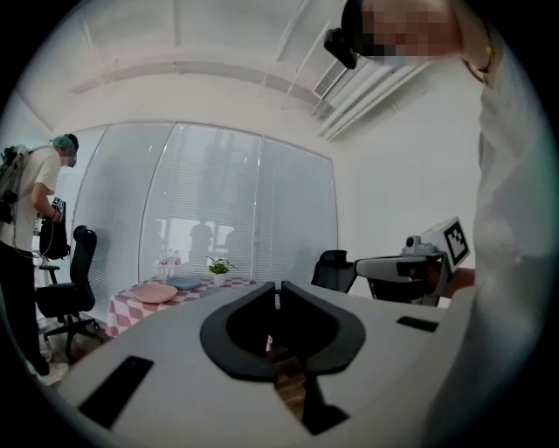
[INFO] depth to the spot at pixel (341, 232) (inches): 64.2
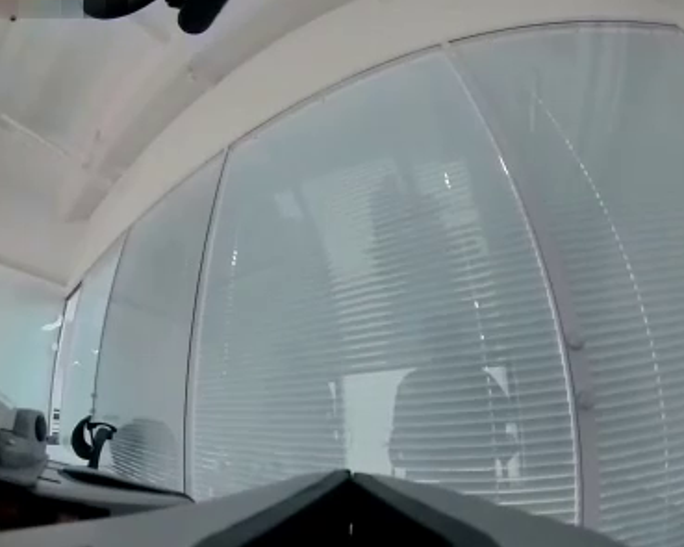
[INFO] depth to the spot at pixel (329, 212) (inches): 33.4
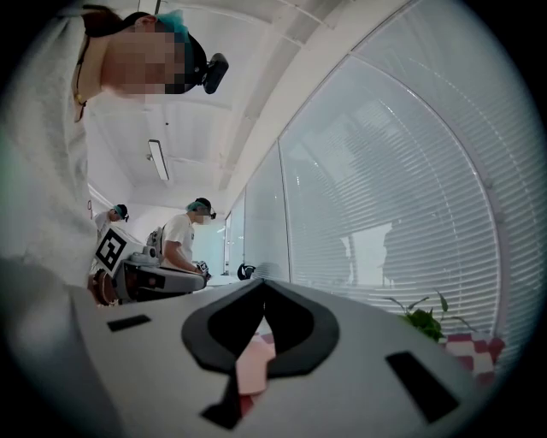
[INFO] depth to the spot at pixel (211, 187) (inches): 156.0
